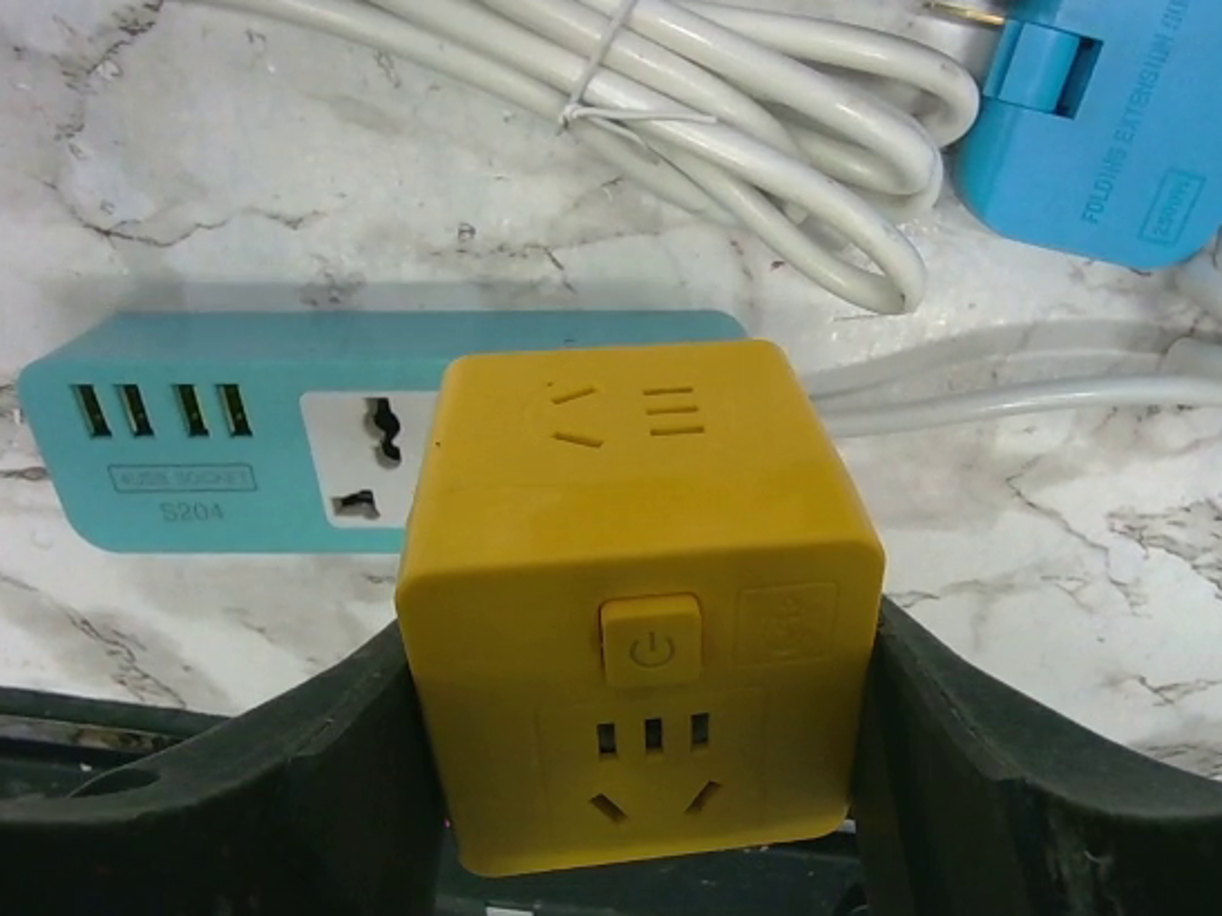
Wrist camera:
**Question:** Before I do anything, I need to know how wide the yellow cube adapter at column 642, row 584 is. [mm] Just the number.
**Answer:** 58

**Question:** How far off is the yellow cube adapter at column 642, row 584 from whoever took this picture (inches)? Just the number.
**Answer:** 4.1

